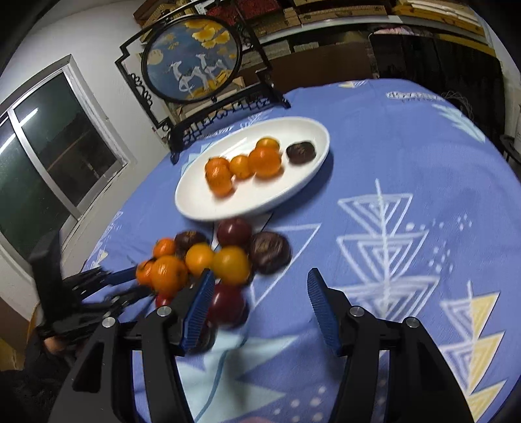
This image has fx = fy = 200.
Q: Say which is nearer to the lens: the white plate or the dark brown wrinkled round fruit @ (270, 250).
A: the dark brown wrinkled round fruit
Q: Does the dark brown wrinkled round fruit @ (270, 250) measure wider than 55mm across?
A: no
